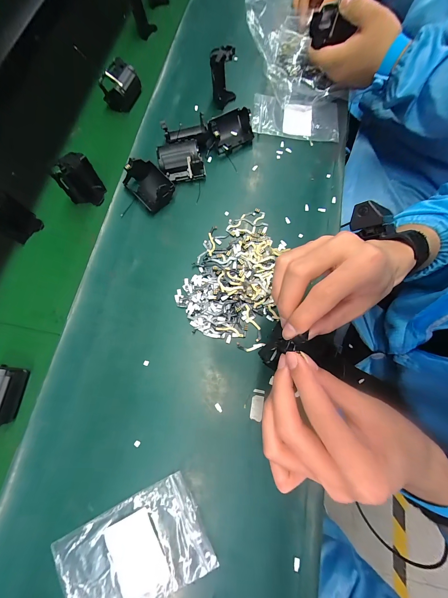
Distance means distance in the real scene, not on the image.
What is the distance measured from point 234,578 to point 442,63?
0.706 metres

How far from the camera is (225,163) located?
1.318 feet

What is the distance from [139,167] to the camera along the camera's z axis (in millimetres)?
359

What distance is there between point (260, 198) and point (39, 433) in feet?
1.435

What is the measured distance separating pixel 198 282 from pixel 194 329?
6.6cm

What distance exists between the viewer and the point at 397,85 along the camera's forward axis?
1.206 feet

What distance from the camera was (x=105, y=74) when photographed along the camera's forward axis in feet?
1.317

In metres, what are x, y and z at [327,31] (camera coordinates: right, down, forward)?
(0.173, -0.445, 0.393)

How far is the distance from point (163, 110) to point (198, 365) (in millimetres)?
448

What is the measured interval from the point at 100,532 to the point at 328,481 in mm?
265

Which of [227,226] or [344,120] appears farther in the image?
[344,120]

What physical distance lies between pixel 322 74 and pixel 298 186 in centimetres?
25.3

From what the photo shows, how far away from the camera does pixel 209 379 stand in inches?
12.22

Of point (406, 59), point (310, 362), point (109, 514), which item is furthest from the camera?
point (406, 59)

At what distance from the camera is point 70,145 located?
43.4 centimetres

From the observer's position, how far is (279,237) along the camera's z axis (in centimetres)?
36.2

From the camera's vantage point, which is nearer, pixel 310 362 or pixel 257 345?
pixel 310 362

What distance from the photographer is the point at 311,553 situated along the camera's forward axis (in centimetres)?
25.9

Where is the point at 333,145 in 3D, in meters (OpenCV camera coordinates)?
(0.189, -0.266, 0.409)

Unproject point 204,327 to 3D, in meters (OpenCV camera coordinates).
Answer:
(-0.026, 0.039, 0.320)

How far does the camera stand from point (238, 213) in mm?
373

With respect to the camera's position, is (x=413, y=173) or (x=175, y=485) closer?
(x=175, y=485)

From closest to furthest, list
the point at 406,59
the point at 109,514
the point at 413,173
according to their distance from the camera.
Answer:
the point at 109,514 → the point at 406,59 → the point at 413,173
